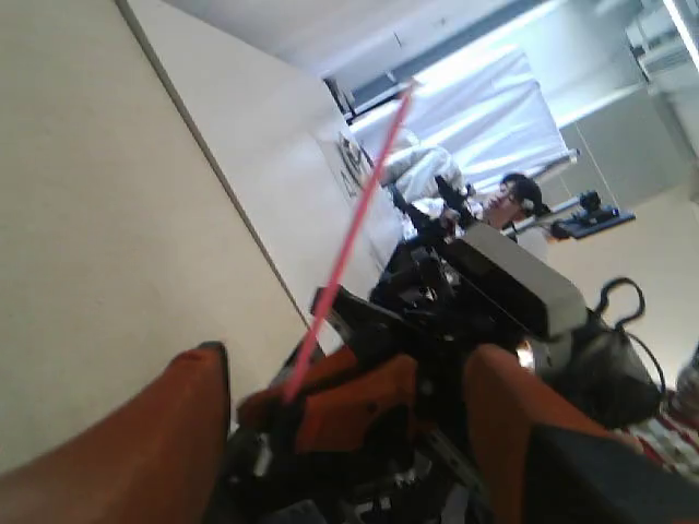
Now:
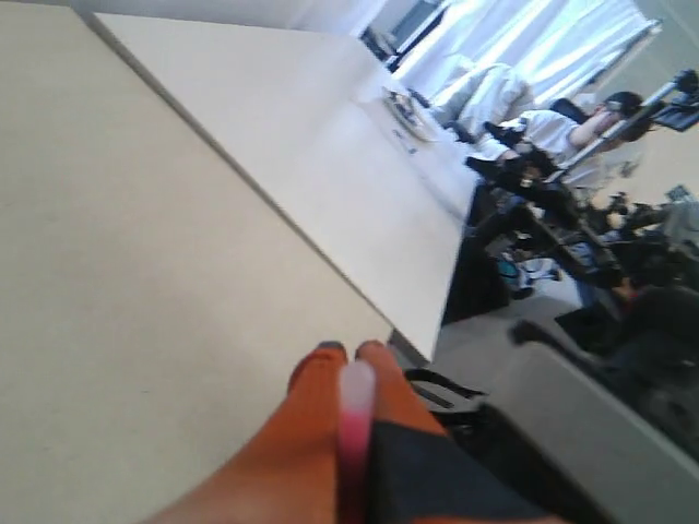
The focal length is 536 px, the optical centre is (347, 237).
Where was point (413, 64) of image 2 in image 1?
[365, 125]
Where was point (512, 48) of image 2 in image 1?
[454, 138]
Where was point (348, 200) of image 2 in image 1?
[293, 212]
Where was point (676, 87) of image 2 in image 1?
[579, 203]
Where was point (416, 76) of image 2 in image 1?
[366, 136]
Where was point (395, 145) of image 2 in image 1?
[340, 184]
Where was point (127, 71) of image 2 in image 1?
[132, 37]
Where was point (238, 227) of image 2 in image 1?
[200, 198]
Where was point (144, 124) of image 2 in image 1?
[139, 85]
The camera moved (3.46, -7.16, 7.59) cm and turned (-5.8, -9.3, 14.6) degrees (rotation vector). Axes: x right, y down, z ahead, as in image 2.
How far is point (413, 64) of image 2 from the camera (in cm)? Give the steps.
Match in image 1: (365, 125)
Lens distortion: small
With the camera's turn undone = (365, 125) rotated by (5.8, 9.3, -14.6) degrees = (417, 53)
Parallax in y = 53 - 64 = -11 px
Pixels from centre = 53 - 237 = -184 px
Depth = (focal length * move down - pixels from centre * move ahead) / parallax = (536 * (-7.16) - (-184) * 7.59) / (-11) = (-3837.76 - (-1396.56)) / (-11) = -2441.2 / (-11) = 221.9 cm
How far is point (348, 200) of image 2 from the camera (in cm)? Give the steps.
Match in image 1: (293, 212)
Lens distortion: small
With the camera's turn undone = (293, 212) rotated by (5.8, 9.3, -14.6) degrees = (368, 161)
Parallax in y = 161 - 200 = -39 px
Pixels from centre = 161 - 237 = -76 px
Depth = (focal length * move down - pixels from centre * move ahead) / parallax = (536 * (-7.16) - (-76) * 7.59) / (-39) = (-3837.76 - (-576.84)) / (-39) = -3260.92 / (-39) = 83.6 cm
